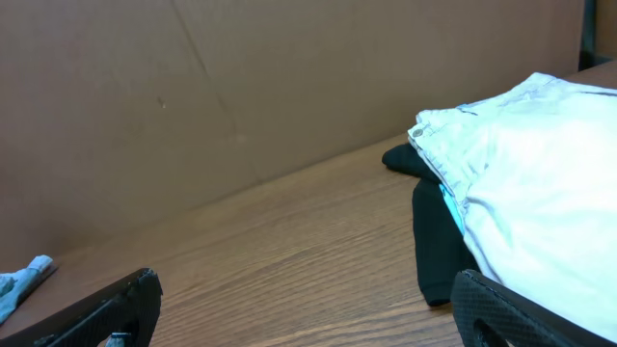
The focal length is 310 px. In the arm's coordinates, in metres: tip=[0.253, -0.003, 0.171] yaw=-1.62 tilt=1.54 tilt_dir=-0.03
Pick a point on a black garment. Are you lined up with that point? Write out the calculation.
Black garment: at (401, 159)
Where the gripper would land if lowered vertically: below the image
Gap right in the image ≈ 0.091 m
Gap up in the image ≈ 0.382 m
Image right, in the arm's axes = (cos(yaw), sin(yaw)) = (cos(-1.62), sin(-1.62)) = (-0.049, -0.999)
Image up, in the arm's axes = (-sin(yaw), cos(yaw)) = (0.999, -0.049)
Move = gap right × image right + gap up × image up = 0.091 × (-0.049, -0.999) + 0.382 × (0.999, -0.049) = (0.377, -0.110) m
Goal = tip + move = (0.253, -0.003) + (0.377, -0.110) = (0.630, -0.113) m
Distance to move = √(0.377² + (-0.110)²) = 0.393 m
Lined up (within 0.02 m)? 0.393 ≥ 0.02, so no
